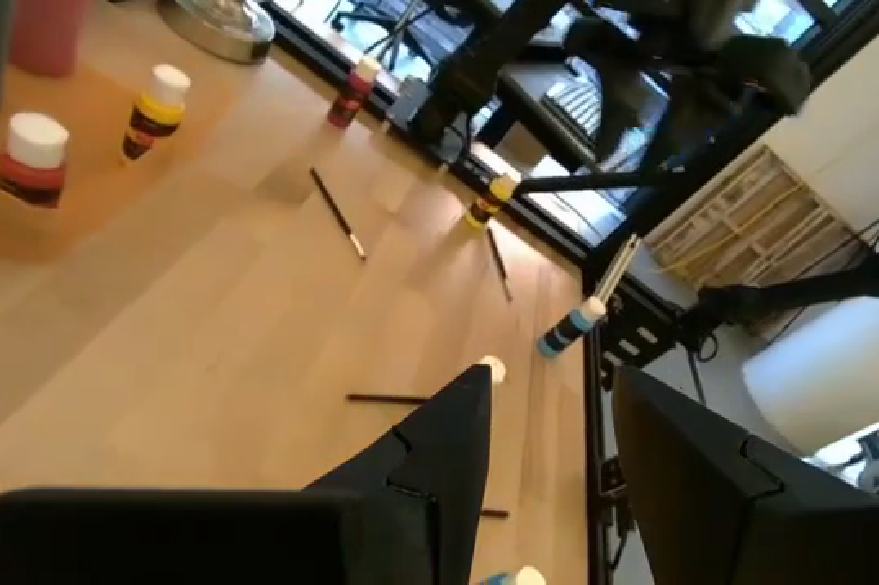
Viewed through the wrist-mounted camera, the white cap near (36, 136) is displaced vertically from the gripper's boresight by 0.04 m up.
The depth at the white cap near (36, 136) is 0.32 m.
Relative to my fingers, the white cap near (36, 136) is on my left.
